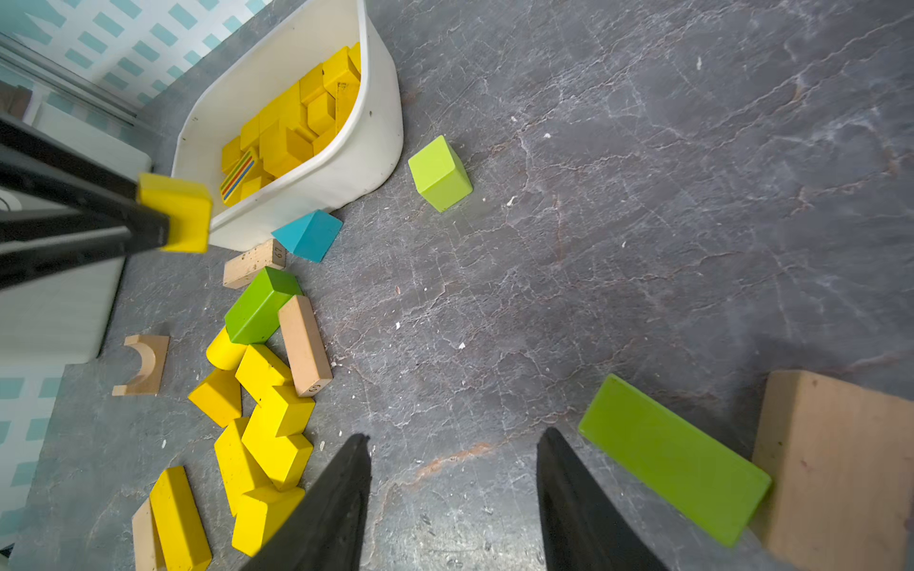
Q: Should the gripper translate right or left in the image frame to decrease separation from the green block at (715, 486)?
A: right
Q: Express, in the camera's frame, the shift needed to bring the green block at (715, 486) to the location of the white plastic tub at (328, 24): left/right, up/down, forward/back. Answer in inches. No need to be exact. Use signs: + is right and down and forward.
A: [-8, -11, 7]
